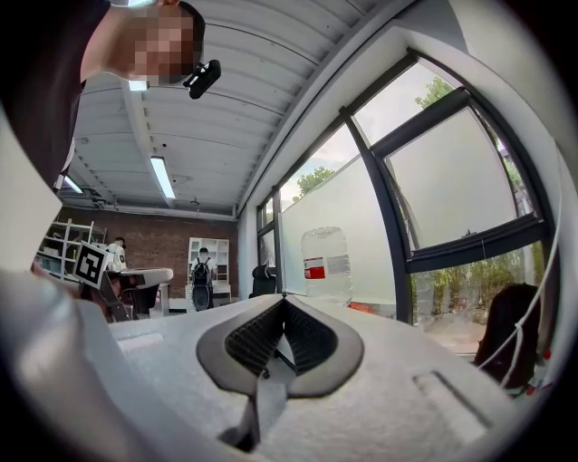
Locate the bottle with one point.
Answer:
(327, 263)

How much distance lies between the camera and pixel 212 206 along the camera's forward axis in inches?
137.88

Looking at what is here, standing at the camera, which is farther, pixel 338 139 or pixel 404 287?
pixel 338 139

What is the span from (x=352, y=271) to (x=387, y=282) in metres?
0.30

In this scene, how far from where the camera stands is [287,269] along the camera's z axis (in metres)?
2.02

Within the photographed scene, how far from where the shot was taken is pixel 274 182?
232.4cm

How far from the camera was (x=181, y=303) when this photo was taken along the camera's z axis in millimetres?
2675

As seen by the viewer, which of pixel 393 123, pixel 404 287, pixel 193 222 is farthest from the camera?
pixel 193 222

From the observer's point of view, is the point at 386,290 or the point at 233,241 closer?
the point at 386,290

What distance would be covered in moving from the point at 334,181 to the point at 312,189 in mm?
363

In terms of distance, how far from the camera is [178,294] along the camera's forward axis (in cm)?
273.1

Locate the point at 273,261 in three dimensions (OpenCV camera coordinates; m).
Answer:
(-0.299, 0.575, 2.528)

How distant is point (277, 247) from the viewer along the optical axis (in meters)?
2.18

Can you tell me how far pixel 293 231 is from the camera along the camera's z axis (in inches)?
76.62

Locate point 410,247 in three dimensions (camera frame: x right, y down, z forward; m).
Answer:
(0.731, 0.105, 0.659)

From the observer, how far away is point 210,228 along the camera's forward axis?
11.497ft

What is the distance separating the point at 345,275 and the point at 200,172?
282.7 centimetres

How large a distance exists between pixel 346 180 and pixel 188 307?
3.71 m
